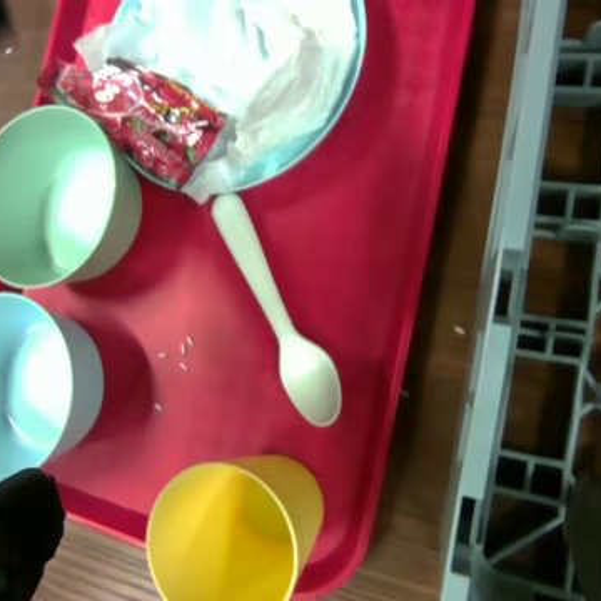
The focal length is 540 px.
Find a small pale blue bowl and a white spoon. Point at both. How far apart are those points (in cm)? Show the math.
Small pale blue bowl: at (17, 373), depth ≈ 38.7 cm
White spoon: at (306, 369), depth ≈ 31.7 cm
Difference in the image plane ≈ 20.9 cm
Depth difference = 38.7 - 31.7 = 7.0 cm
Total distance = √(difference in the image plane² + depth difference²) = √(20.9² + 7.0²) = 22.0 cm
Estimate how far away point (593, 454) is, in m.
0.277
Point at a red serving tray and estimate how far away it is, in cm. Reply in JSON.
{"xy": [343, 214], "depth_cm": 33.1}
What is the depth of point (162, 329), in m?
0.359
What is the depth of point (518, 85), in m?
0.239
